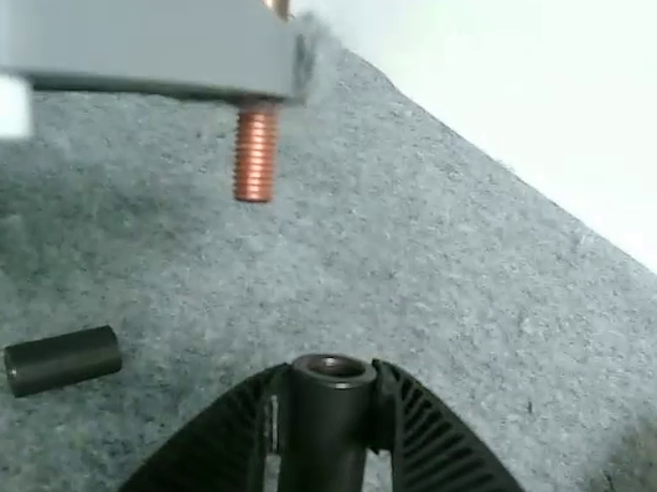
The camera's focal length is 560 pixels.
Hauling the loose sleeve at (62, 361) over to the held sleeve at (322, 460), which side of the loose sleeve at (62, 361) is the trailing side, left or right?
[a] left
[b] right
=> [a]
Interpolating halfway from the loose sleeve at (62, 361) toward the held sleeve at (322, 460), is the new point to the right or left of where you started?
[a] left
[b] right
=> [b]
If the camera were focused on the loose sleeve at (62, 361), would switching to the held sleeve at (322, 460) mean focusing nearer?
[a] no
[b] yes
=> [b]
